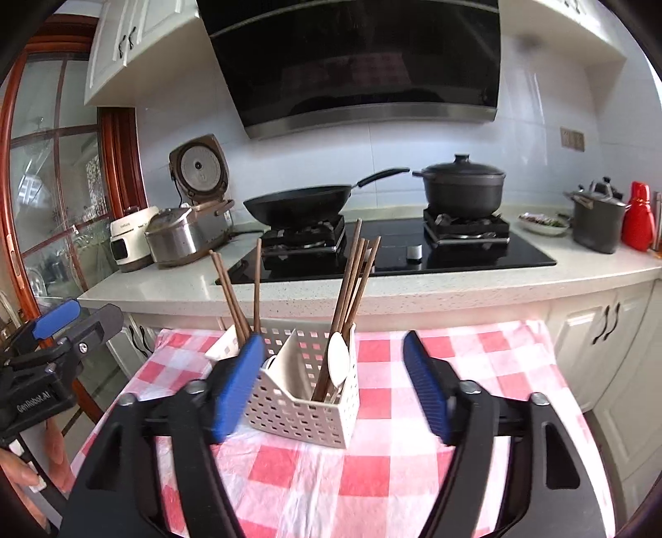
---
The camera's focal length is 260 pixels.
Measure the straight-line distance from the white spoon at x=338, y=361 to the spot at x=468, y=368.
0.249 m

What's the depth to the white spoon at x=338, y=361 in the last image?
0.242 m

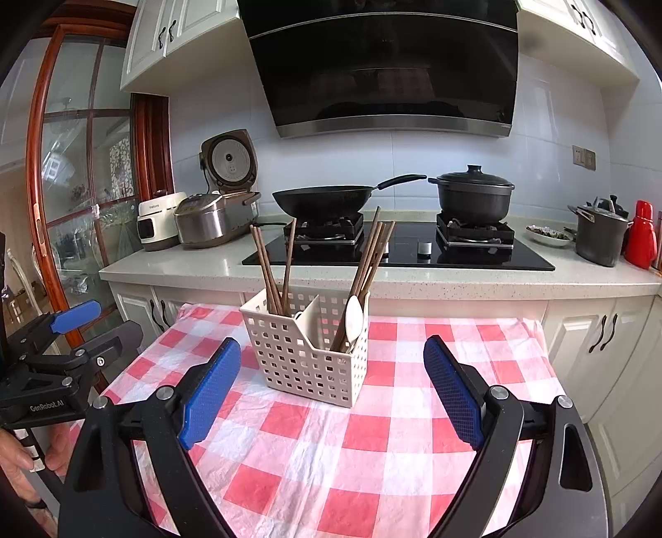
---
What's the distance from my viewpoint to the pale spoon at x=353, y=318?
0.302 m

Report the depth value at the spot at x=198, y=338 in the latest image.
0.496 m

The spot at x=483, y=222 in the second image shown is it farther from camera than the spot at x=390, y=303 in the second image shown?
yes

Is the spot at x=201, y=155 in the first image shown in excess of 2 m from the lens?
no

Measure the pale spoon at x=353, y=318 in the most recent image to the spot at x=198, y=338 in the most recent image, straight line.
0.386 m

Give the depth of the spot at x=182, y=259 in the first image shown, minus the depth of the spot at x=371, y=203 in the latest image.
-0.289 m

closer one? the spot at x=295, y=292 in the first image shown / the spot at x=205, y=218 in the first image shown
the spot at x=295, y=292 in the first image shown

